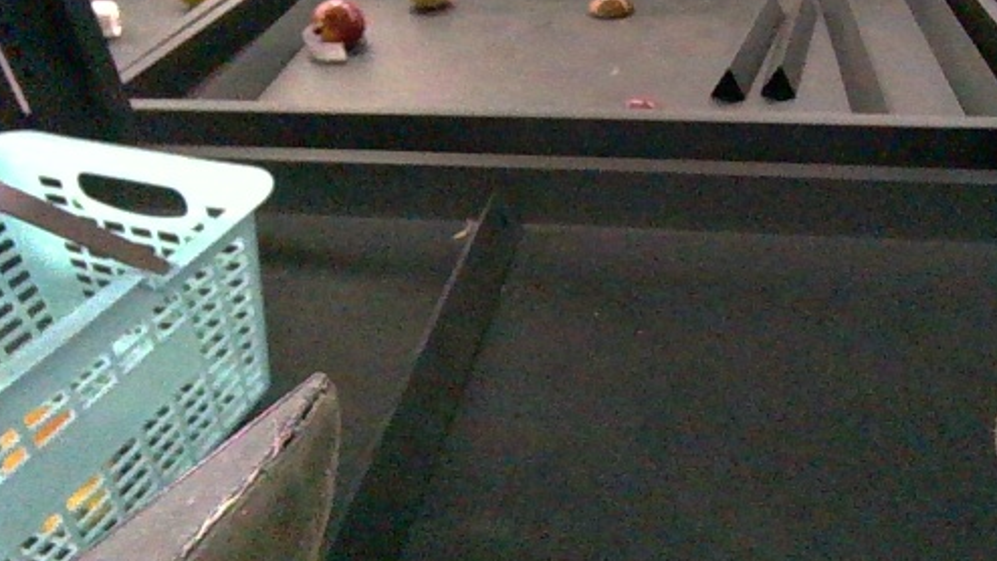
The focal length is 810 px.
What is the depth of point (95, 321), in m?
0.426
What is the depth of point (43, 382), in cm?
39.7
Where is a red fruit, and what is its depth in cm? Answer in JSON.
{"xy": [340, 19], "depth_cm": 126.5}
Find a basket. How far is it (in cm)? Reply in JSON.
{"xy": [87, 432], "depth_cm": 45.2}
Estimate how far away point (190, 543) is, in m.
0.069
